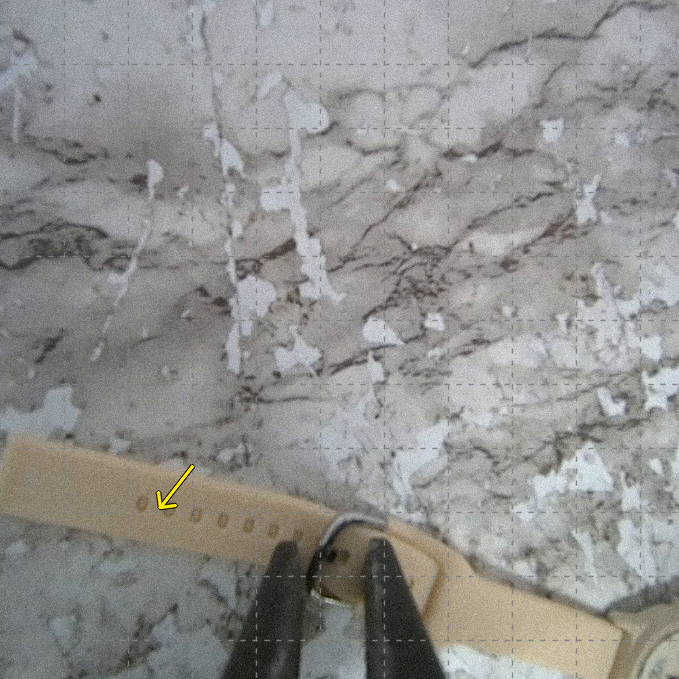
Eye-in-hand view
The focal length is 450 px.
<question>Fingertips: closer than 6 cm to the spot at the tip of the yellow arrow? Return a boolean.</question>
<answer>True</answer>
